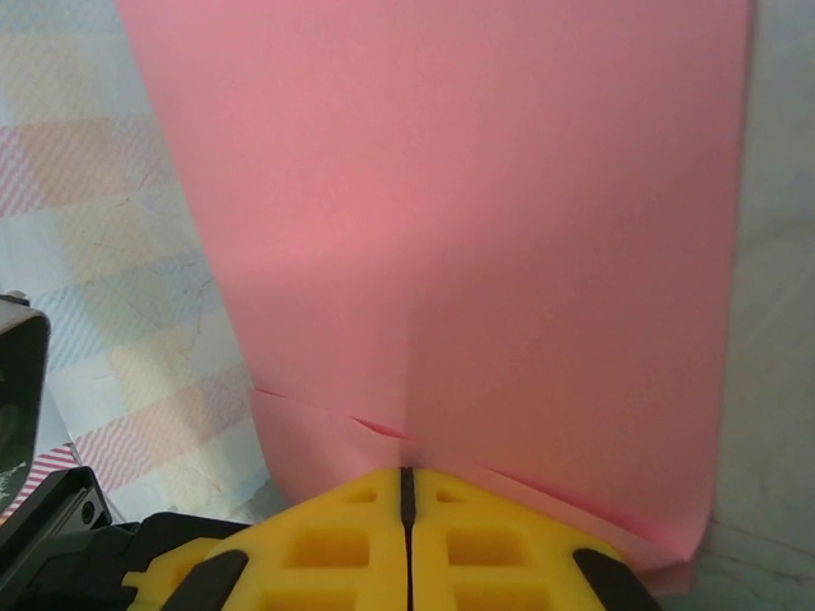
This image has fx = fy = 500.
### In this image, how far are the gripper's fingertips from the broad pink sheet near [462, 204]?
0.057 meters.

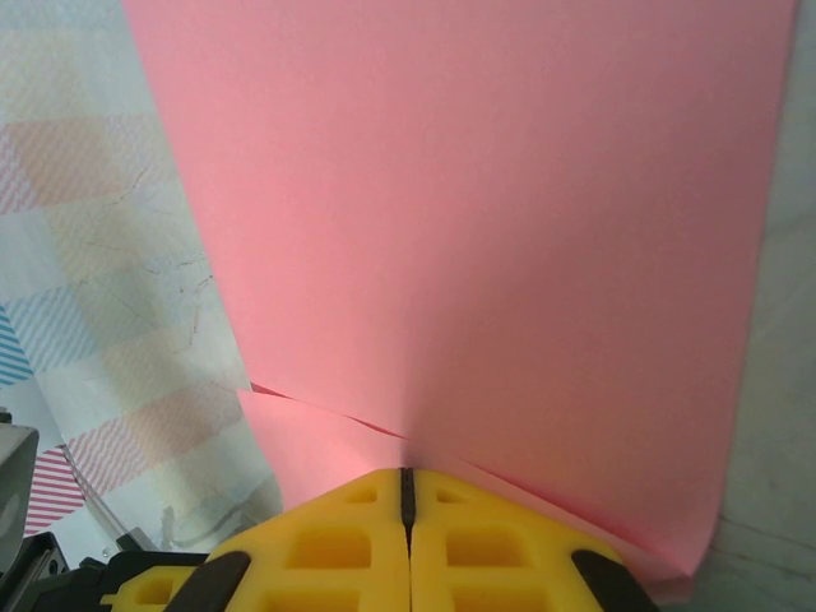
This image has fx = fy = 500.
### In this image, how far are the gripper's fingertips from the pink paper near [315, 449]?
0.034 meters.

